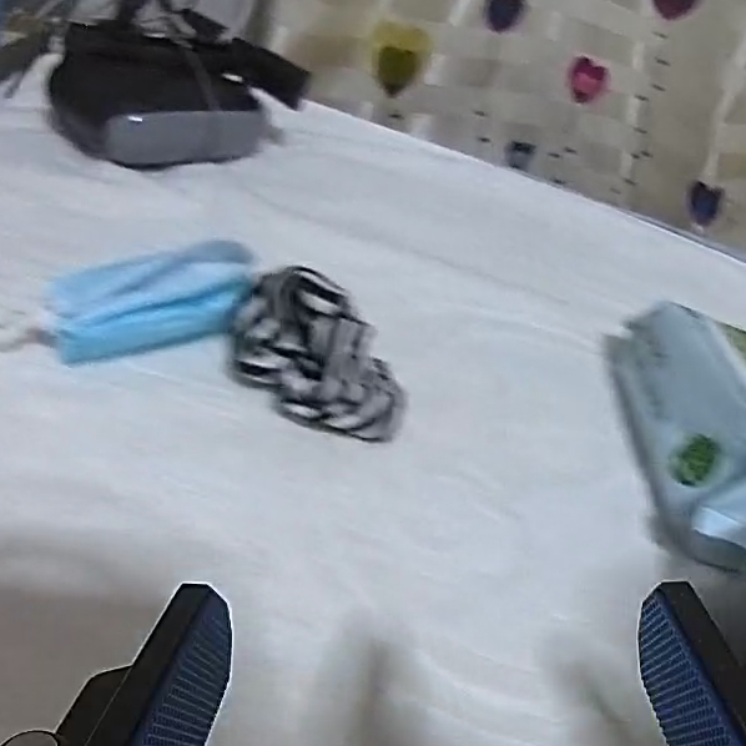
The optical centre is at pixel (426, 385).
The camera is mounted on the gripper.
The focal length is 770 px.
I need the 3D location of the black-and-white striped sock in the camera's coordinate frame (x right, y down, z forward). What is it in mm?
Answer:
[-43, -15, 297]
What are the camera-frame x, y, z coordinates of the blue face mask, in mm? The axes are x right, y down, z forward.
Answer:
[-112, -35, 288]
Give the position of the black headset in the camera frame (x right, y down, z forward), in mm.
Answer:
[-162, -176, 415]
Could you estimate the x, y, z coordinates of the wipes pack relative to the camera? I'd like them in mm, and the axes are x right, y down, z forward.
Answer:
[130, 17, 300]
